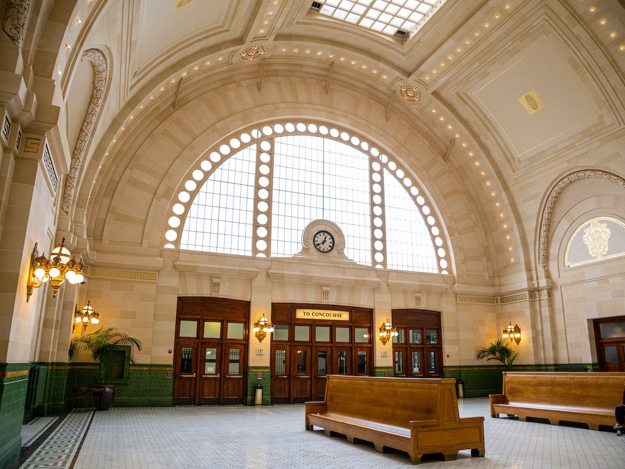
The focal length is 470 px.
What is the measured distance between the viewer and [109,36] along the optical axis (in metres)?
10.3

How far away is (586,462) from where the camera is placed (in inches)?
298

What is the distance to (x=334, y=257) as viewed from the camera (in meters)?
20.0

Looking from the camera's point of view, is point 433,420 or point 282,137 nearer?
point 433,420

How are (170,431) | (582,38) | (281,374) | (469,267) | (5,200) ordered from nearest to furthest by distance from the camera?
1. (5,200)
2. (170,431)
3. (582,38)
4. (281,374)
5. (469,267)

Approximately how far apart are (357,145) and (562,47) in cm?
911

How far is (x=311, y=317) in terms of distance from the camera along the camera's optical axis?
19.3 meters

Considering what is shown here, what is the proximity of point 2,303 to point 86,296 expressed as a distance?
998cm

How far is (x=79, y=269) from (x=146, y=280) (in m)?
8.49

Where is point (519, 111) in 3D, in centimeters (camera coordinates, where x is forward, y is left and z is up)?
(1914, -842, 498)

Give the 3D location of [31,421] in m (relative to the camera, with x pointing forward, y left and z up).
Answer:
(11.55, 6.80, -4.52)

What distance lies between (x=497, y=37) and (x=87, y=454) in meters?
17.7

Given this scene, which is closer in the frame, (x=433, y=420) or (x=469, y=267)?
(x=433, y=420)

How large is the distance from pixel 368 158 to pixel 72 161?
13648mm

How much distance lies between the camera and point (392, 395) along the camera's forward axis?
9.29 meters

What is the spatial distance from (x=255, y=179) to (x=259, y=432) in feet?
37.3

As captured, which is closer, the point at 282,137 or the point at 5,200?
the point at 5,200

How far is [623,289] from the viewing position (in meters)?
17.4

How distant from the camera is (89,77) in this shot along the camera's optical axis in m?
11.0

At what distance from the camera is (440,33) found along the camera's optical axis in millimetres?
18030

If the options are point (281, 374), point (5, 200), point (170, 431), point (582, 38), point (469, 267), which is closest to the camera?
point (5, 200)

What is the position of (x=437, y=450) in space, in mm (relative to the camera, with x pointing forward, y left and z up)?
(7844, -2073, -3578)

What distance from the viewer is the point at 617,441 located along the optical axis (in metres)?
9.40
